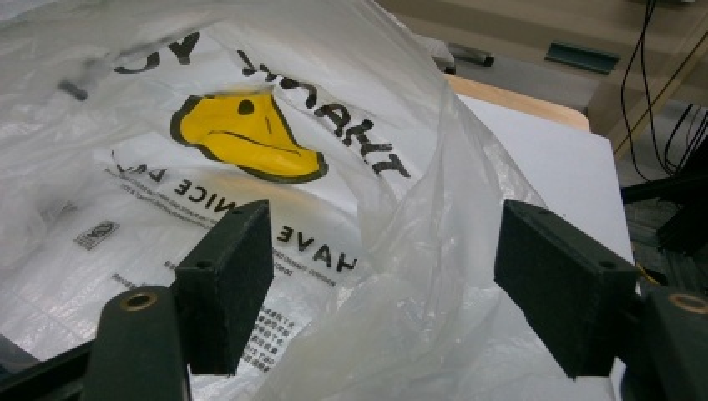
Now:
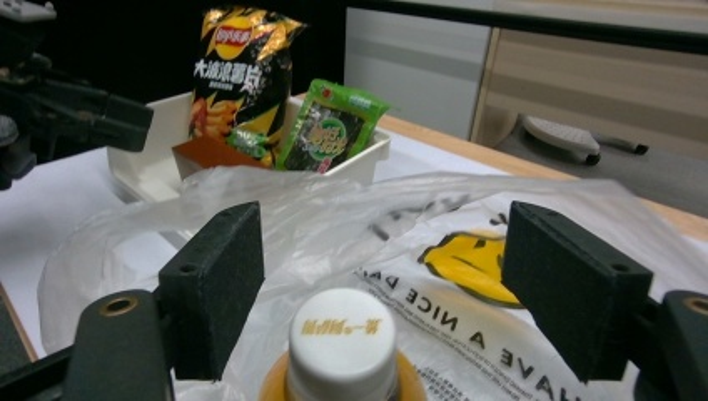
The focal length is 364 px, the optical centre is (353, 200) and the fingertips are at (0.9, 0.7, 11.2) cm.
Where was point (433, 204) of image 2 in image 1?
[147, 48]
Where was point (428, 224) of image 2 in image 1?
[165, 84]
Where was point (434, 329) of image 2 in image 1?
[204, 218]
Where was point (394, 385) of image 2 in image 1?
out of view
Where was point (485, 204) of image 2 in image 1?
[220, 42]
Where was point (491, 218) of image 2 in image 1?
[242, 65]
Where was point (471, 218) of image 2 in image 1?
[219, 69]
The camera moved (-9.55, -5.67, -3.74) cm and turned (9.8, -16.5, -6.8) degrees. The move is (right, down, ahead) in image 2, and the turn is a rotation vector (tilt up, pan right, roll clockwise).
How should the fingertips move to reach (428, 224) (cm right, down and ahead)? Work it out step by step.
Same point in image 1: (165, 84)
Lens distortion: small
Without the rotation = (165, 84) rotated by (-9.8, 16.5, 6.8) degrees = (297, 144)
Shift in x = 297 - 428 = -131 px
Pixels from centre = 297 - 353 = -56 px
Depth = (focal length * move right - pixels from centre * move ahead) / shift = (364 * (-9.55) - (-56) * (-3.74)) / (-131) = (-3476.2 - 209.44) / (-131) = -3685.64 / (-131) = 28.1 cm
Right of the camera = (x - centre x) * depth / focal length = (428 - 353) * 28.1 / 364 = 5.8 cm
Down from the camera = (y - centre y) * depth / focal length = (224 - 200) * 28.1 / 364 = 1.9 cm
Offset = (right, down, depth) - fingertips = (5.8, 1.9, 28.1) - (0.9, 0.7, 11.2) = (4.9, 1.2, 16.9) cm
Between the fingers? no
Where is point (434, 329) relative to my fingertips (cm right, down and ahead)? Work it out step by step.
Same point in image 1: (204, 218)
Lens distortion: small
Without the rotation = (204, 218) rotated by (-9.8, 16.5, 6.8) degrees = (310, 267)
Shift in x = 310 - 434 = -124 px
Pixels from centre = 310 - 353 = -43 px
Depth = (focal length * move right - pixels from centre * move ahead) / shift = (364 * (-9.55) - (-43) * (-3.74)) / (-124) = (-3476.2 - 160.82) / (-124) = -3637.02 / (-124) = 29.3 cm
Right of the camera = (x - centre x) * depth / focal length = (434 - 353) * 29.3 / 364 = 6.5 cm
Down from the camera = (y - centre y) * depth / focal length = (329 - 200) * 29.3 / 364 = 10.4 cm
Offset = (right, down, depth) - fingertips = (6.5, 10.4, 29.3) - (0.9, 0.7, 11.2) = (5.6, 9.7, 18.1) cm
Between the fingers? no
